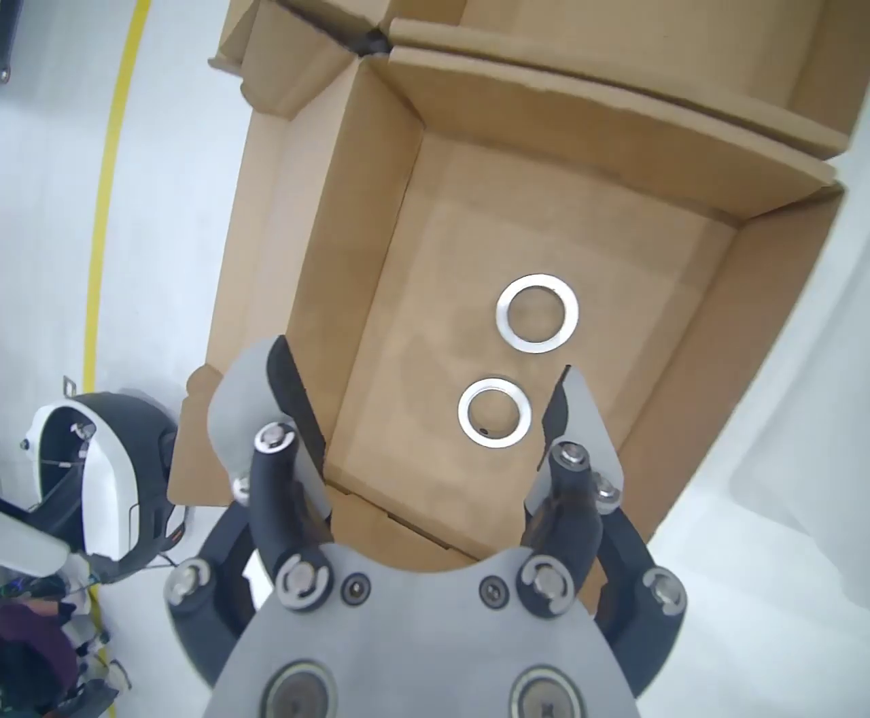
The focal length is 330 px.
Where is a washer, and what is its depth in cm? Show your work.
Pixel: (551, 283)
Opposite edges: (496, 313), (578, 313)
Size in pixels = 578 - 496 = 82 px
Physical size ~ 4.9 cm
Depth = focal length * physical size / size in pixels = 330 * 4.9 / 82 = 19.7 cm
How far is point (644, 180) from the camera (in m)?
0.173
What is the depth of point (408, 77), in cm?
16.4
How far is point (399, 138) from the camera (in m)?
0.200
